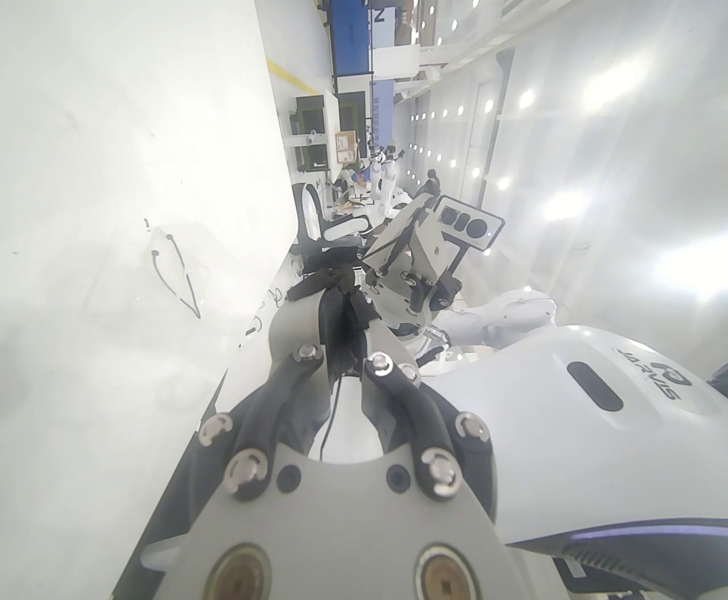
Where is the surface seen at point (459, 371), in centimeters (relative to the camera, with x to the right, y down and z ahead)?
(18.8, 12.7, 43.8)

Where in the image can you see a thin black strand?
[336, 398]

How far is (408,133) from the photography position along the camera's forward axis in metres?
6.19

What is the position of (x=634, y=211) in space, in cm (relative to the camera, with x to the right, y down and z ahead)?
(360.2, -109.5, 321.6)

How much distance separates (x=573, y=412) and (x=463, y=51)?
6775 mm

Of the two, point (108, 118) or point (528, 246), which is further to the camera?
point (528, 246)

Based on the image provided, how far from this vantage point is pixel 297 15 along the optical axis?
2827 millimetres

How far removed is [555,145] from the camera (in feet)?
12.81

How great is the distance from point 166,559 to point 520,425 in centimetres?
64.0

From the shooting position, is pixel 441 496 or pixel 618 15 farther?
pixel 618 15

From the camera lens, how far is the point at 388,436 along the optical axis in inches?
3.38

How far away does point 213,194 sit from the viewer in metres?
0.35

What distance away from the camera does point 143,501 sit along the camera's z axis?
0.23 meters

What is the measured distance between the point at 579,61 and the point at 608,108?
85.8 cm

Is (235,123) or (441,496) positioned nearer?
(441,496)

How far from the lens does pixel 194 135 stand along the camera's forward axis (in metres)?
0.31

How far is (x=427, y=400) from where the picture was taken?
0.261 ft

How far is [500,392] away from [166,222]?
1.549 ft
